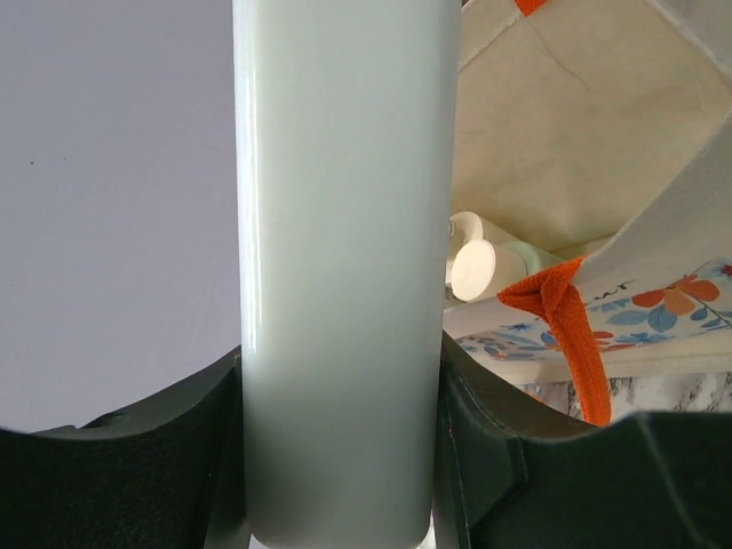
Input: Work out whether the spot at pixel (586, 208) or the spot at pixel (166, 399) is the more distant one.
Output: spot at pixel (586, 208)
Input: How much distance separates the camera from the spot at pixel (196, 169)? (Unit: cm)
Output: 54.8
Input: Which lies at the greater depth: the spot at pixel (692, 372) or the spot at pixel (34, 342)?
Output: spot at pixel (34, 342)
